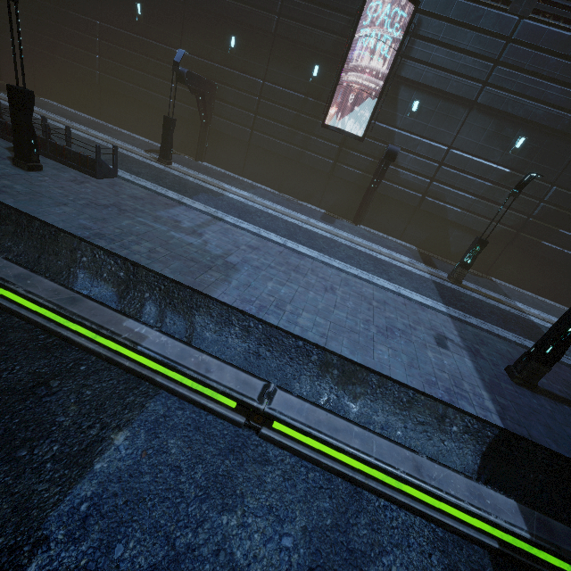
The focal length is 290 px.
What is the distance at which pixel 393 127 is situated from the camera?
1723 centimetres

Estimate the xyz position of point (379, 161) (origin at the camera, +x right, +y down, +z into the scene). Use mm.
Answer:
(5744, -7595, 17422)

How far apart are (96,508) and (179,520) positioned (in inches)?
44.9

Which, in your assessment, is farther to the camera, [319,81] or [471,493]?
[319,81]

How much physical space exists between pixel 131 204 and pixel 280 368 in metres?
8.11

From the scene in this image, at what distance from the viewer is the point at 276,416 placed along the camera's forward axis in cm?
527

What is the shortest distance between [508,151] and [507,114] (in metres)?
1.89

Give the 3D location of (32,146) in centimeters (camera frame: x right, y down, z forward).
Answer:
(-859, -471, 970)

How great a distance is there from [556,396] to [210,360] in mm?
9919

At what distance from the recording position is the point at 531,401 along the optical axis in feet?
25.2

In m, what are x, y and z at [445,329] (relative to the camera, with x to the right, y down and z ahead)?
(5.50, 1.52, 9.80)

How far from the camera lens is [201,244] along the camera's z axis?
30.9ft

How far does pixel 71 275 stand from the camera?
7312 millimetres

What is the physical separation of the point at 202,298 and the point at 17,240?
5290mm

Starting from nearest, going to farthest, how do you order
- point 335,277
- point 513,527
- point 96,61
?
point 513,527, point 335,277, point 96,61

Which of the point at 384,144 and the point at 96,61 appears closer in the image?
the point at 384,144

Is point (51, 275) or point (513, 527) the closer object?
point (513, 527)

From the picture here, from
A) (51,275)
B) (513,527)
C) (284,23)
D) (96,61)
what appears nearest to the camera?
(513,527)

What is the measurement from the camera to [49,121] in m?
16.6

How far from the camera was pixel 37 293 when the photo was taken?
19.4 feet

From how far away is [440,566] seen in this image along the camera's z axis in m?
4.68

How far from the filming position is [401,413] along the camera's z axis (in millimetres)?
6590

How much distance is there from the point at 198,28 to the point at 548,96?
792 inches
